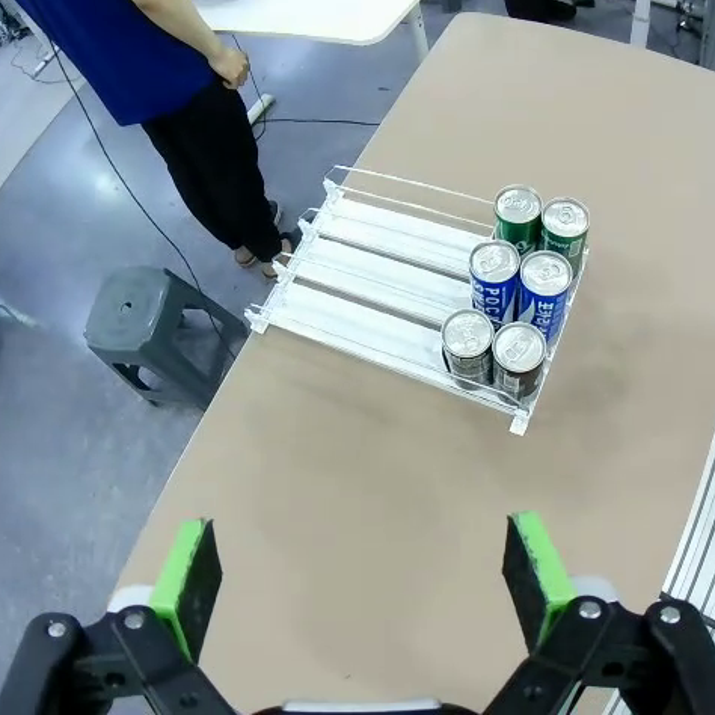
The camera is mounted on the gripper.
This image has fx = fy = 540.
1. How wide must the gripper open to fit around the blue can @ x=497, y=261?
~4.8 centimetres.
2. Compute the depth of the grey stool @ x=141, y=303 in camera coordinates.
~137.6 centimetres.
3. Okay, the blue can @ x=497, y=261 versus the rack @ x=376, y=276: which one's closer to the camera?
The blue can.
